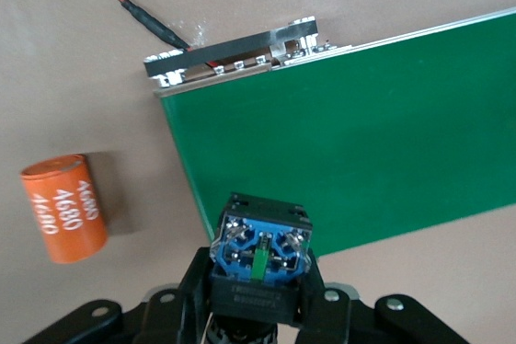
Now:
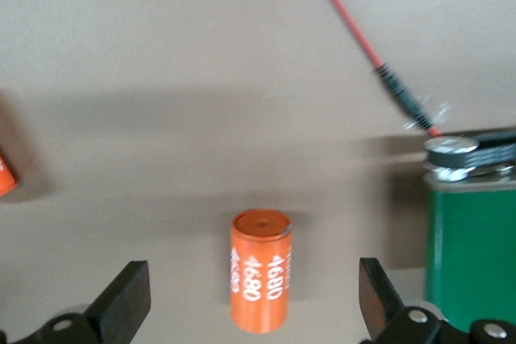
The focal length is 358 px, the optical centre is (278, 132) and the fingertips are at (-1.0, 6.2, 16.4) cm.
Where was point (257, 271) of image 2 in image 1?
[46, 206]
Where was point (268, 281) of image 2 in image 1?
[59, 214]
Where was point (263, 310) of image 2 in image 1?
[66, 241]
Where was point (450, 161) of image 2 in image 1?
[156, 68]
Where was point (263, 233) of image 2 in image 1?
[44, 171]
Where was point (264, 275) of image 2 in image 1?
[54, 209]
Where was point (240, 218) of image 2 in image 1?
[34, 165]
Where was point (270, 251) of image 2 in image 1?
[52, 186]
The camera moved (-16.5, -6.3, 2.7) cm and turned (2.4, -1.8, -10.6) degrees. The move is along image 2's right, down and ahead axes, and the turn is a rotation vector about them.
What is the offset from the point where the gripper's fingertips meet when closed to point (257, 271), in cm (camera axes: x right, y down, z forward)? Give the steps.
Match in image 1: (46, 206)
Lens distortion: small
Corrected for the turn = (46, 206) rotated by (-2.4, 1.8, 10.6) degrees = (49, 178)
Parallax in x = 49 - 257 = -208 px
Pixels from centre = 49 - 278 = -229 px
Depth = (focal length × move right - pixels from centre × move ahead) / parallax = (358 × (-16.5) - (-229) × 2.7) / (-208) = (-5907 - (-618.3)) / (-208) = -5288.7 / (-208) = 25.4 cm
Right of the camera = (x - centre x) × depth / focal length = (257 - 278) × 25.4 / 358 = -1.5 cm
Down from the camera = (y - centre y) × depth / focal length = (271 - 132) × 25.4 / 358 = 9.9 cm
Offset = (right, down, depth) - fingertips = (-1.5, 9.9, 25.4) - (-1.0, 6.2, 16.4) = (-0.5, 3.7, 9.0) cm
If I closed now, would that point be between the fingertips? no
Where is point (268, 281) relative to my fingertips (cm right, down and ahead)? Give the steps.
Match in image 1: (59, 214)
Lens distortion: small
Corrected for the turn = (59, 214) rotated by (-2.4, 1.8, 10.6) degrees = (60, 188)
Parallax in x = 60 - 268 = -208 px
Pixels from centre = 60 - 278 = -218 px
Depth = (focal length × move right - pixels from centre × move ahead) / parallax = (358 × (-16.5) - (-218) × 2.7) / (-208) = (-5907 - (-588.6)) / (-208) = -5318.4 / (-208) = 25.6 cm
Right of the camera = (x - centre x) × depth / focal length = (268 - 278) × 25.6 / 358 = -0.7 cm
Down from the camera = (y - centre y) × depth / focal length = (281 - 132) × 25.6 / 358 = 10.7 cm
Offset = (right, down, depth) - fingertips = (-0.7, 10.7, 25.6) - (-1.0, 6.2, 16.4) = (0.3, 4.5, 9.2) cm
If I closed now, would that point be between the fingertips? no
